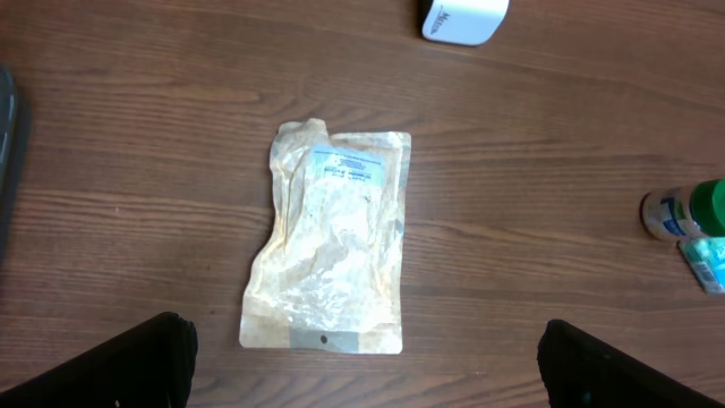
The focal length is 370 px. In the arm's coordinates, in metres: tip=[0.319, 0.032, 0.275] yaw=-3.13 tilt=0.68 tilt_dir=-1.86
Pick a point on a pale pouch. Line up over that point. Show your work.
Pale pouch: at (321, 304)
Going straight down, the gripper lands at: (297, 290)
Error right in the picture ≈ 0.022 m
Error up in the picture ≈ -0.013 m
Picture right, in the arm's axes = (cos(yaw), sin(yaw)) = (cos(-3.13), sin(-3.13)) = (-1.000, -0.012)
Picture up, in the arm's axes = (-sin(yaw), cos(yaw)) = (0.012, -1.000)
Move = error right × picture right + error up × picture up = 0.022 × (-1.000, -0.012) + (-0.013) × (0.012, -1.000) = (-0.022, 0.013) m
New position = tip + move = (0.319, 0.032) + (-0.022, 0.013) = (0.297, 0.045) m
Length of the move = √((-0.022)² + 0.013²) = 0.026 m
Lined up before the move (within 0.02 m)? 0.026 ≥ 0.02, so no
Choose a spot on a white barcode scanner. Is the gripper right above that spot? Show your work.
White barcode scanner: at (461, 22)
Going straight down, the gripper lands at: (297, 290)
Error right in the picture ≈ 0.169 m
Error up in the picture ≈ 0.297 m
Picture right, in the arm's axes = (cos(yaw), sin(yaw)) = (cos(-3.13), sin(-3.13)) = (-1.000, -0.012)
Picture up, in the arm's axes = (-sin(yaw), cos(yaw)) = (0.012, -1.000)
Move = error right × picture right + error up × picture up = 0.169 × (-1.000, -0.012) + 0.297 × (0.012, -1.000) = (-0.165, -0.299) m
New position = tip + move = (0.319, 0.032) + (-0.165, -0.299) = (0.154, -0.267) m
Length of the move = √((-0.165)² + (-0.299)²) = 0.342 m
Lined up (within 0.02 m)? 0.342 ≥ 0.02, so no
